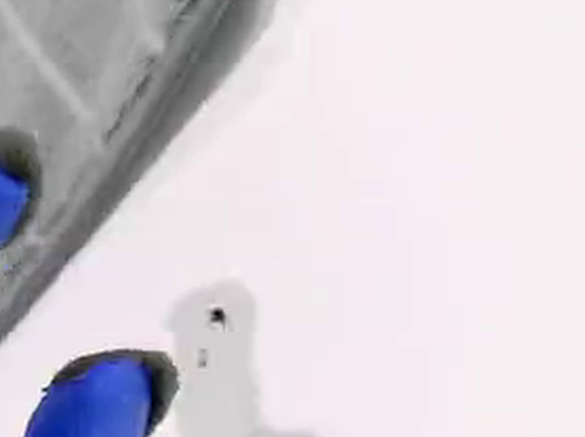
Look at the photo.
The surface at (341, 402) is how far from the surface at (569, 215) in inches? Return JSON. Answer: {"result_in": 1.9}
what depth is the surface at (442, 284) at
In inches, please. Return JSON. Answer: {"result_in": 6.1}
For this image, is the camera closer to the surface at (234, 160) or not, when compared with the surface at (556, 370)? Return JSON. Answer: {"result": false}
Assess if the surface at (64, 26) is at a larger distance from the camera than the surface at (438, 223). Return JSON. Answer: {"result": true}
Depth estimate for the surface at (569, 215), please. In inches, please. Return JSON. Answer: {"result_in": 5.9}
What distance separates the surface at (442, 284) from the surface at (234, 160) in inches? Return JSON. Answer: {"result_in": 1.8}
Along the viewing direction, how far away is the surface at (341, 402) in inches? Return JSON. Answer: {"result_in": 6.3}
